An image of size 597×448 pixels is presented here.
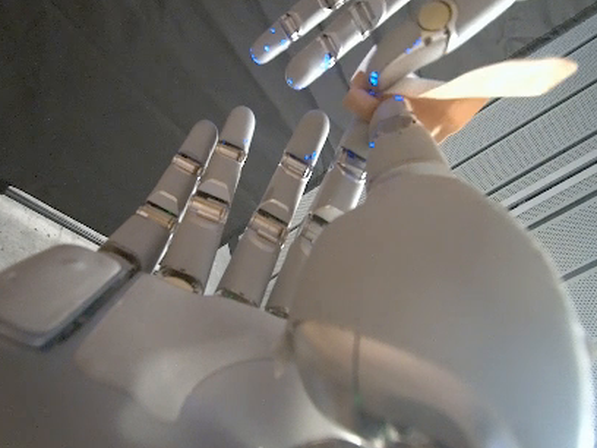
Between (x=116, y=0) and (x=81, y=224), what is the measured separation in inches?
21.27

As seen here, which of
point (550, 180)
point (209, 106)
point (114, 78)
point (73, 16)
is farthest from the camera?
point (550, 180)

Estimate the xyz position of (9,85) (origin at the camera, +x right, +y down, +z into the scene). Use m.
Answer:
(-0.562, -0.249, 0.560)

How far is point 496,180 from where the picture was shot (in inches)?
58.84

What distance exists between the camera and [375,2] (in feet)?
0.609

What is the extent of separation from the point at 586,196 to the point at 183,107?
1500 mm

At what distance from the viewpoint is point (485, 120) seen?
1.622m

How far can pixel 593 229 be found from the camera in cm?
135.0

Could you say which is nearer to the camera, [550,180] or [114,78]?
[114,78]

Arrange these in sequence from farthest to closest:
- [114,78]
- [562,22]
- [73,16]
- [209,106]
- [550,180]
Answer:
[550,180]
[562,22]
[209,106]
[114,78]
[73,16]

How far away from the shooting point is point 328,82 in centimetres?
78.3

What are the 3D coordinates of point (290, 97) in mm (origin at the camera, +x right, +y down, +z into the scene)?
(-24, -279, 777)

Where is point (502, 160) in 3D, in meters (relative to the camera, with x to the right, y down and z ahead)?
(0.854, -0.252, 1.524)

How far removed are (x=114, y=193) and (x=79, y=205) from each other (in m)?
0.096

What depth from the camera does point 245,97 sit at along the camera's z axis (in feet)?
2.431

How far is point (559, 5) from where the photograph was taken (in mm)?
827

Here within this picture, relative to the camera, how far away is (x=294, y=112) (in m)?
0.809

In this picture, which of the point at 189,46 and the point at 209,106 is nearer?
the point at 189,46

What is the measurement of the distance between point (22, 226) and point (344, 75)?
856mm

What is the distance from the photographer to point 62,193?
0.745 meters

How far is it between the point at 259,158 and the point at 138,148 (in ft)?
1.014

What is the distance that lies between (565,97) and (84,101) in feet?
5.984
